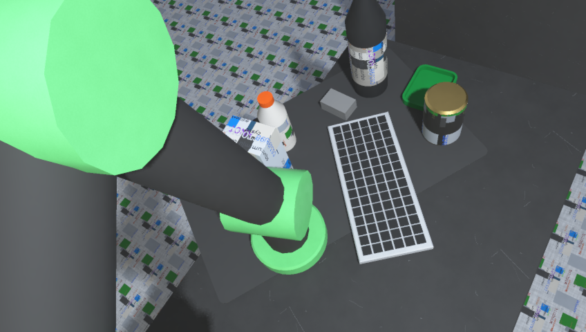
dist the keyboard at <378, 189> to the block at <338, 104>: 21.5 centimeters
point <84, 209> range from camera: 24.0 centimeters
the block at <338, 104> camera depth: 90.1 centimeters
